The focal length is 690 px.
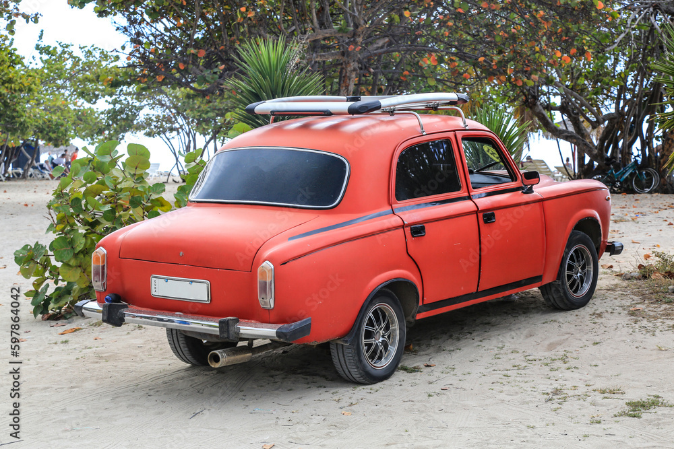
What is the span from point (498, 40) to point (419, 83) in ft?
9.27

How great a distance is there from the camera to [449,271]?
514cm

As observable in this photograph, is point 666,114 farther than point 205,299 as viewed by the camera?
Yes

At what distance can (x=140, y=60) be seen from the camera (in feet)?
49.2

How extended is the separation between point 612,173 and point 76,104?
3394 centimetres

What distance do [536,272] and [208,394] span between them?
298cm

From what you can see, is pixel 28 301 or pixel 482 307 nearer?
pixel 482 307

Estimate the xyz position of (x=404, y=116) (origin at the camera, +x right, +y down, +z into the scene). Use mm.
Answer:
(527, -839, 5340)

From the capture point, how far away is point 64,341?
6.58 m

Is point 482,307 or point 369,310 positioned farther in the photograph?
point 482,307

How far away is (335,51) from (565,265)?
8.88 m

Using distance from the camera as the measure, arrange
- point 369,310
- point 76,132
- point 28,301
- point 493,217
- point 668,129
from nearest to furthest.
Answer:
point 369,310
point 493,217
point 668,129
point 28,301
point 76,132

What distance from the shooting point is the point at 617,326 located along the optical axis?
5.86 m

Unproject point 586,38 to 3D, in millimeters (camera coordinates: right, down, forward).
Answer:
(6074, -4525, 16688)

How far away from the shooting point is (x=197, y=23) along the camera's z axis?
1443cm

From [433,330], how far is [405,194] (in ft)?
5.65

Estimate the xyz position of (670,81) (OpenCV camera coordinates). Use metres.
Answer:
(3.40, -1.46, 6.99)

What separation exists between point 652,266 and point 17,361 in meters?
6.60

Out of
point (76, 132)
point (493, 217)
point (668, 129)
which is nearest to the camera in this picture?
point (493, 217)

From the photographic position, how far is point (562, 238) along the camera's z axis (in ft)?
20.3

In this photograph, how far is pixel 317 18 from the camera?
14.3 metres

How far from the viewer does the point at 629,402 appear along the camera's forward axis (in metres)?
4.11

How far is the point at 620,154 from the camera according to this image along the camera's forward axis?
65.9 ft
